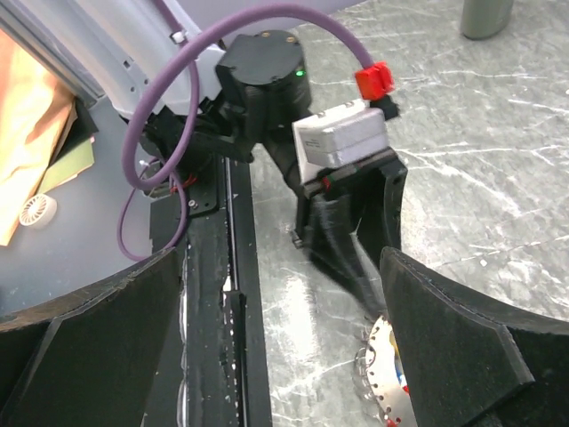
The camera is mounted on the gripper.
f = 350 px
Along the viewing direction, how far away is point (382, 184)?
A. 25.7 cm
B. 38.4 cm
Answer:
A
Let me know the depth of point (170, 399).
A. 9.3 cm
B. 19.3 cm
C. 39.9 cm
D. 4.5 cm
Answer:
C
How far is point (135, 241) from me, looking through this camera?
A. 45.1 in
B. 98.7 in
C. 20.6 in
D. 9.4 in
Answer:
C
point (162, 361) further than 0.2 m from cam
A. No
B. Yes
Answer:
B
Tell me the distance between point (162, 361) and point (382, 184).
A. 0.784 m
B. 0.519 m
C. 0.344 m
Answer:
C
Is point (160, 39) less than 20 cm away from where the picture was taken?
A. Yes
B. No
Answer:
B
